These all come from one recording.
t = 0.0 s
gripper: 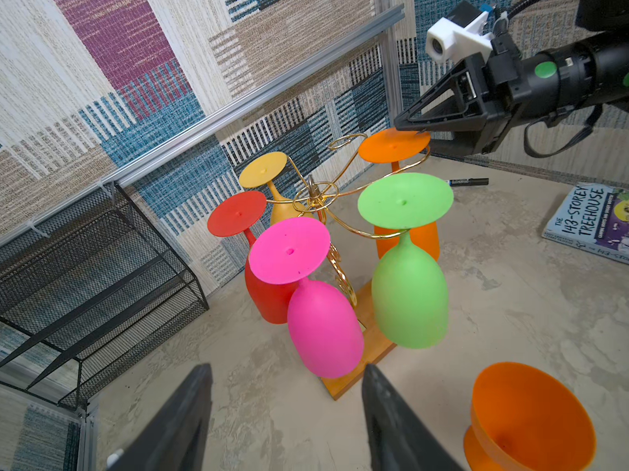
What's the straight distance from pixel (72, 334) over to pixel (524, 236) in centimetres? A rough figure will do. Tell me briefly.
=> From pixel (72, 334) to pixel (524, 236) it is 100 centimeters.
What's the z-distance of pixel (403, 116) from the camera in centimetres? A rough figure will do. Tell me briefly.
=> The depth of pixel (403, 116) is 30 centimeters.
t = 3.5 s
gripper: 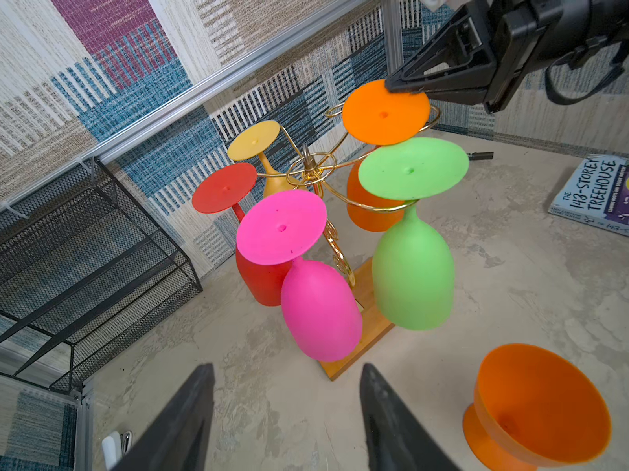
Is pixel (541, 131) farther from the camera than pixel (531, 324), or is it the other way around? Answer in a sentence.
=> Between pixel (541, 131) and pixel (531, 324), the one lying at greater depth is pixel (541, 131).
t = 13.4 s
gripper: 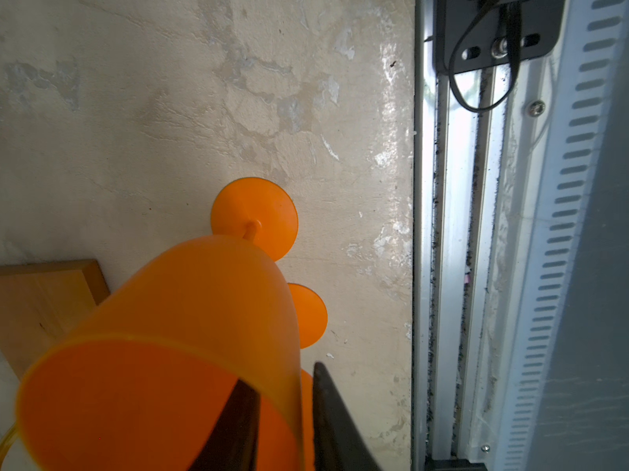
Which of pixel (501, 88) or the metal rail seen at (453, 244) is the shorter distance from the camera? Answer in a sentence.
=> In this photo, of pixel (501, 88) and the metal rail seen at (453, 244), the one closer to the camera is pixel (501, 88).
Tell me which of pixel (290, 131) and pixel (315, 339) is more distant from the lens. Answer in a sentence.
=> Comparing pixel (315, 339) and pixel (290, 131), the more distant object is pixel (315, 339).
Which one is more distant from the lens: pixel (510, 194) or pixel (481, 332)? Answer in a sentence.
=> Given pixel (510, 194) and pixel (481, 332), the farther one from the lens is pixel (481, 332).
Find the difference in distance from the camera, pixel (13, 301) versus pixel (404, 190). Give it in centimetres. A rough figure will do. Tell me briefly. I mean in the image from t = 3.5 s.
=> Relative to pixel (404, 190), pixel (13, 301) is further back by 27 centimeters.
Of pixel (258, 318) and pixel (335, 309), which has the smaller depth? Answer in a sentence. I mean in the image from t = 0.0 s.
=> Measured from the camera, the closer of pixel (258, 318) and pixel (335, 309) is pixel (335, 309).
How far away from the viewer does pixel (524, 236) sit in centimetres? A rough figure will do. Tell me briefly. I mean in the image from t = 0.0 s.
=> Pixel (524, 236) has a depth from the camera of 58 centimeters.
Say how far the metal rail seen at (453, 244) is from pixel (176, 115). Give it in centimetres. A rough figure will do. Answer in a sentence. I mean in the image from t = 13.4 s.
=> The direct distance between the metal rail seen at (453, 244) and pixel (176, 115) works out to 25 centimeters.
